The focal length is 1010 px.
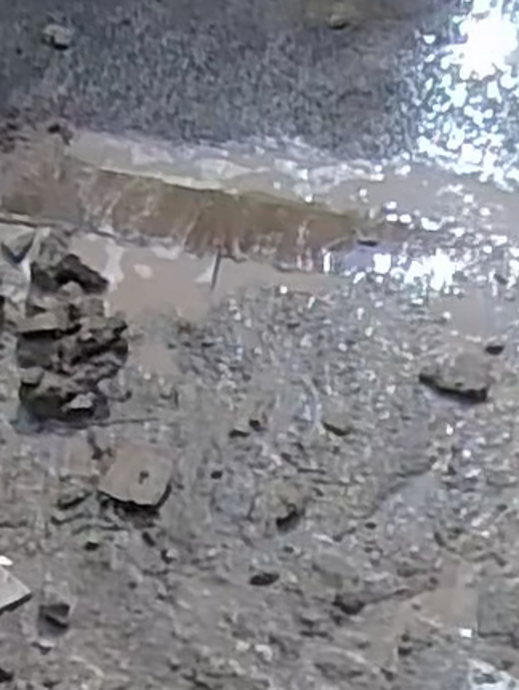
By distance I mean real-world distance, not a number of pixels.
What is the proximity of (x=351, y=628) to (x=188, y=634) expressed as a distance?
22.3 centimetres

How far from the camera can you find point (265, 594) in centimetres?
143.0

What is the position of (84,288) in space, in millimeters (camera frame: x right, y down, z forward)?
(-298, -97, 1728)

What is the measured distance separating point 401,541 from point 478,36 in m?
1.140

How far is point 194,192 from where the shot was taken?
1.859 meters

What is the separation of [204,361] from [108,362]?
6.08 inches

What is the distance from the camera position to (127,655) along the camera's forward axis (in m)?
1.409

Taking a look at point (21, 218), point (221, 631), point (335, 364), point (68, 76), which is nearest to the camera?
point (221, 631)

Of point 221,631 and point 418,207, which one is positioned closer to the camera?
point 221,631

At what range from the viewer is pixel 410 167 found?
1871 millimetres

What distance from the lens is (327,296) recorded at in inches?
67.32

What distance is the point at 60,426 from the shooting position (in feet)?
5.214

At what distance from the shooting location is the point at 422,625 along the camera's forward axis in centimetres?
139.9

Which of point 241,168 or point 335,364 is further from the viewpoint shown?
point 241,168

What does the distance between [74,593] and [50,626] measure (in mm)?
53

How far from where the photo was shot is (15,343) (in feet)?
5.537

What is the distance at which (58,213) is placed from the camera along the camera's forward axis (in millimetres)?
1827

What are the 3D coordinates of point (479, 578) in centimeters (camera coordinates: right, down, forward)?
(31.0, 32.7, 143.5)

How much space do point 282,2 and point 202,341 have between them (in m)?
0.789

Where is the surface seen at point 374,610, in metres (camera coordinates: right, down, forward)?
(0.158, 0.363, 1.409)

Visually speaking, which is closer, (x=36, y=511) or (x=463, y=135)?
(x=36, y=511)

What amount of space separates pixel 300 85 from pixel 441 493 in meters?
0.875

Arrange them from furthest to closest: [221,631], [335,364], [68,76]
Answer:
1. [68,76]
2. [335,364]
3. [221,631]
